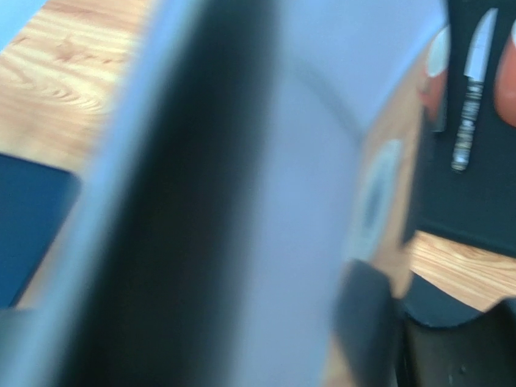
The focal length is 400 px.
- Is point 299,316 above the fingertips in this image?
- No.
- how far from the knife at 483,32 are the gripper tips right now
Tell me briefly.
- Looks like 43.5 cm.
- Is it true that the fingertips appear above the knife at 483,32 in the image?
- No.
